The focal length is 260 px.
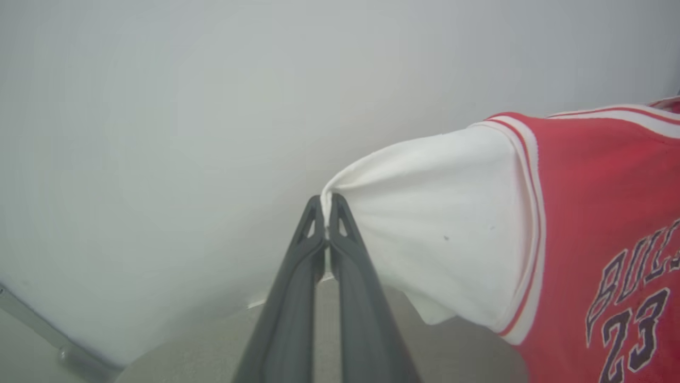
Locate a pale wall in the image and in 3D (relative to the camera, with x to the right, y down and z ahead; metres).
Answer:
(212, 106), at (-0.208, -0.125, 0.423)

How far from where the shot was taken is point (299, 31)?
0.41 metres

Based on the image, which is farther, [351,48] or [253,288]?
[253,288]

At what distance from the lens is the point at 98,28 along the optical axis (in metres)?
0.34

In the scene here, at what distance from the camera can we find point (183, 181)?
46.5 centimetres

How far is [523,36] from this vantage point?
496 mm

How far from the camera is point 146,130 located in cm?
41.5

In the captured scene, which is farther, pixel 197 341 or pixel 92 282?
pixel 92 282

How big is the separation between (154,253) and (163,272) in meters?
0.05

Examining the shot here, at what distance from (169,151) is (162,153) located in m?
0.01

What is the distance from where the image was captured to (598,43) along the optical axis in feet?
1.78

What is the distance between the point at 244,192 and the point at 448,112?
1.440ft

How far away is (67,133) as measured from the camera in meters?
0.39

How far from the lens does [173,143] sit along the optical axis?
1.424 feet

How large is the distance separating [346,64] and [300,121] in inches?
4.88

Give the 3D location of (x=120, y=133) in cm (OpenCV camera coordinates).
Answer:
(-35.1, -8.0, 40.7)

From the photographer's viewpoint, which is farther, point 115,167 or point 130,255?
point 130,255

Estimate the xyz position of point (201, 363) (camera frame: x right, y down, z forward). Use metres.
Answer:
(-0.210, 0.275, 0.385)
